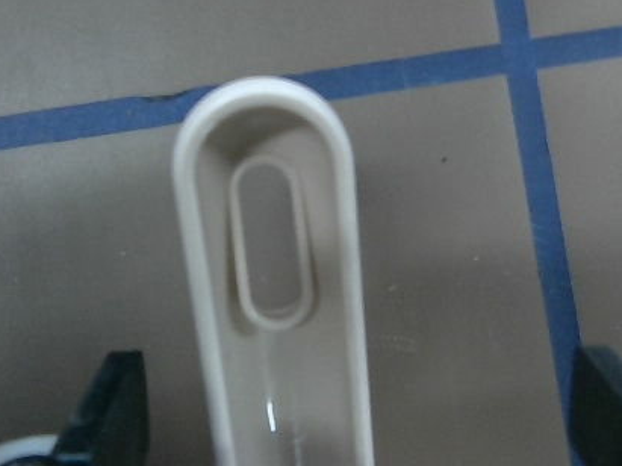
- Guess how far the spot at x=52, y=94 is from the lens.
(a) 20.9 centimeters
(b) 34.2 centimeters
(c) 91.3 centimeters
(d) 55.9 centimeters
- a
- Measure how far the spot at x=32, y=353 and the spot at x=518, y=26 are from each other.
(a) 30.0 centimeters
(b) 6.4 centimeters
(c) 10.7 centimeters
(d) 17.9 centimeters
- d
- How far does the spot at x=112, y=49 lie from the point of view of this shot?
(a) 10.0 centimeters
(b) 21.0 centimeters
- b
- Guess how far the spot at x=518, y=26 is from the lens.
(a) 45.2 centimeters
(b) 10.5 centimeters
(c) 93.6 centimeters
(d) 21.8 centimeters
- d
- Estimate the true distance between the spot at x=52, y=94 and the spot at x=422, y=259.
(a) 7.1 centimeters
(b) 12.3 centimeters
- b
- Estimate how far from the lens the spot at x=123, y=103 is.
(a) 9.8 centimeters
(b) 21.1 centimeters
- b
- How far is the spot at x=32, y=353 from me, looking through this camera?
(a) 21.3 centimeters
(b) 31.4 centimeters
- a
